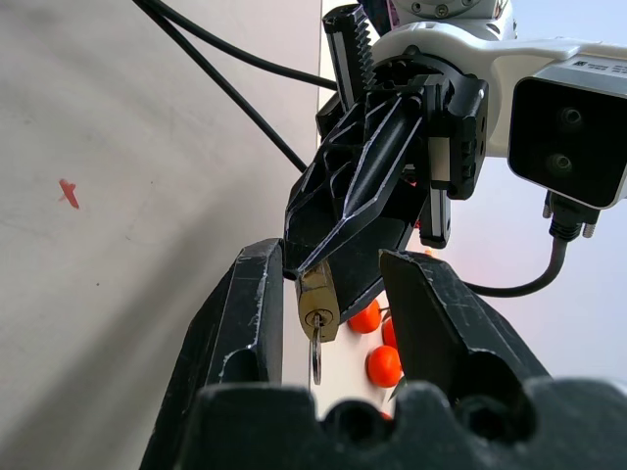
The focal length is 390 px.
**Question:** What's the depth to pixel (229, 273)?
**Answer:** 3.1 in.

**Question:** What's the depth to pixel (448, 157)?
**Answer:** 5.5 in.

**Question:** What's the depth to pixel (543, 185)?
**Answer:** 5.6 in.

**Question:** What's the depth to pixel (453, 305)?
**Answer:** 2.8 in.

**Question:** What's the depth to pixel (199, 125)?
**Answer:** 11.2 in.

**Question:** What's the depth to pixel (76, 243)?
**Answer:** 7.4 in.

